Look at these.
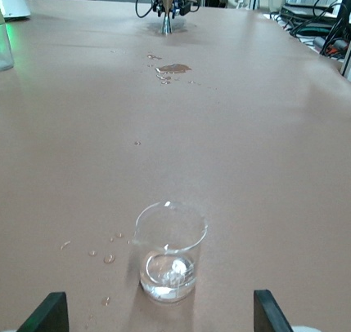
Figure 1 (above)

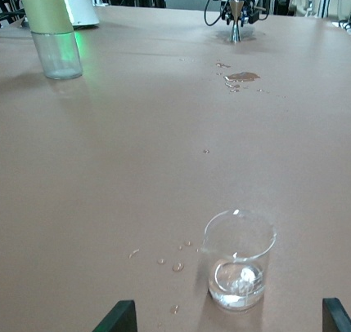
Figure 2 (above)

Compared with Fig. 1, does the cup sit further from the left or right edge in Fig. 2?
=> left
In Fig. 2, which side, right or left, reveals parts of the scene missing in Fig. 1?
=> left
